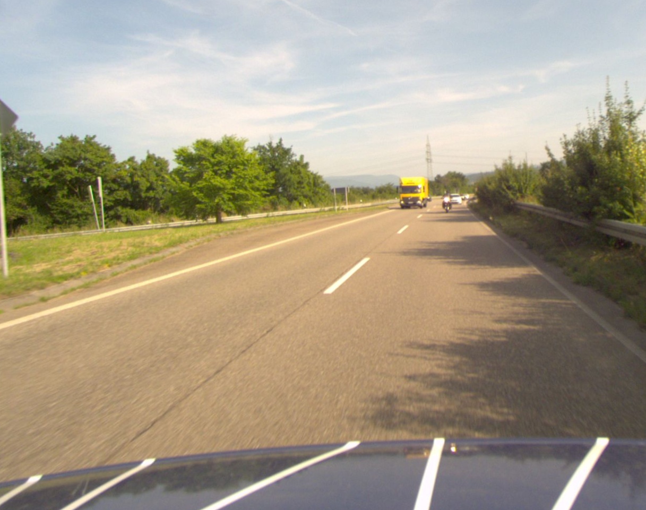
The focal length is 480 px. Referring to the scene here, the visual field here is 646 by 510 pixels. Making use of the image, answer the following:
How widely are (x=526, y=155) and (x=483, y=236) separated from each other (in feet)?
25.1

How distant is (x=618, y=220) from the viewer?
26.1ft

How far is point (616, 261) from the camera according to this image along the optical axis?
7.87 meters

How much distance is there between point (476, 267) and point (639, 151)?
4247 mm

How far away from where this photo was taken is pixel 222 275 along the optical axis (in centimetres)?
1181

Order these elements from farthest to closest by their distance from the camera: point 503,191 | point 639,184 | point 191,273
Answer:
point 503,191
point 191,273
point 639,184

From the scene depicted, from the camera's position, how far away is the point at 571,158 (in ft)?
33.2

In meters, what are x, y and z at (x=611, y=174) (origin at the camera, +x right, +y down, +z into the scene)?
(5.47, -1.47, 8.10)

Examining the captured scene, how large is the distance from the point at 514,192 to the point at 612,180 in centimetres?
1485

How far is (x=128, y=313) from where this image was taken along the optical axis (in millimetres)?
8373

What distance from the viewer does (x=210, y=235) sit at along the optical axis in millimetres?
20784

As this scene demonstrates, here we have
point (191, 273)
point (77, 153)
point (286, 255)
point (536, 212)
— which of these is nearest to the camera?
point (191, 273)

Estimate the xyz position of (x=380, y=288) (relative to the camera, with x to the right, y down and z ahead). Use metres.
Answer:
(1.11, 0.59, 8.77)

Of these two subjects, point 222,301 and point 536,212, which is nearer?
point 222,301

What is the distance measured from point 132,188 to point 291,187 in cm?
1475

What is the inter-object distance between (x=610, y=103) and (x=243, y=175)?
2444 cm

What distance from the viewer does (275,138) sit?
2268 inches

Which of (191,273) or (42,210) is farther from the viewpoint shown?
(42,210)

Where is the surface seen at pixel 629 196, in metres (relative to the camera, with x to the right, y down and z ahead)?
(5.68, -1.03, 7.88)

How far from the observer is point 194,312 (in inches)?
318

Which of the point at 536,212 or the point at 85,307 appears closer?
the point at 85,307

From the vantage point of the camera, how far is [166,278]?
38.0 ft

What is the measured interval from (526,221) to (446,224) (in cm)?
526
